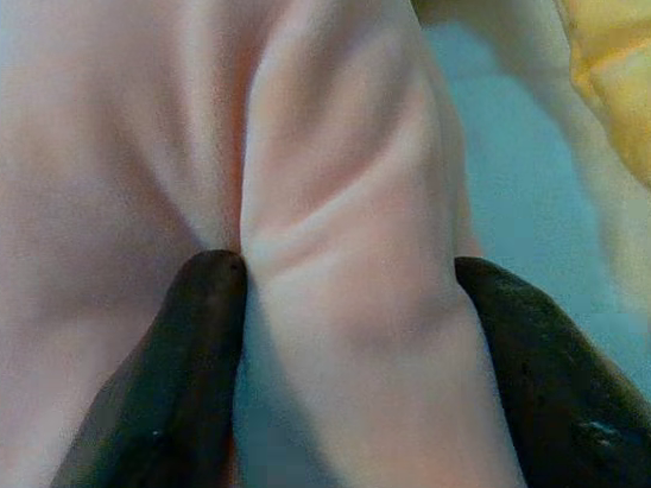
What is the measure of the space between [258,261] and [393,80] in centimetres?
4.2

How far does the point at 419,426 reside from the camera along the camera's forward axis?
0.069m

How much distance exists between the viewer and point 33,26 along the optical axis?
8.9 cm

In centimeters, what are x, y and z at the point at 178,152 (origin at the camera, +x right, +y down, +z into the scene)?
(-2.8, -1.7, 9.1)

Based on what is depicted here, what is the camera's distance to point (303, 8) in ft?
0.284

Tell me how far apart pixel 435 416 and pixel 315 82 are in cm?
5.8

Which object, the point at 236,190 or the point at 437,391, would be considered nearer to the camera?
the point at 437,391

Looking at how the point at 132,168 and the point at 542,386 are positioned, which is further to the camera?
the point at 132,168

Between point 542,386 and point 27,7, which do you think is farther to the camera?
point 27,7

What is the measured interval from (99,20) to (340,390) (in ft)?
0.260

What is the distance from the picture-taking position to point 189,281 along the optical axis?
0.273 feet

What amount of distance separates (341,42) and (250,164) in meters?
0.028

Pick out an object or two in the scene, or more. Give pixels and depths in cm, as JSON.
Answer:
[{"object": "thick pink ridge", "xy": [342, 249], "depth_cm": 8.1}]

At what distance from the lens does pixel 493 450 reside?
0.068 meters

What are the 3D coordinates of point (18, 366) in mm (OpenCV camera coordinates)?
(-55, 22, 85)

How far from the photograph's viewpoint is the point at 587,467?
6.0 centimetres

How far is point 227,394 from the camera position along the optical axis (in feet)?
0.243

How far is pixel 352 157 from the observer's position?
0.282 ft
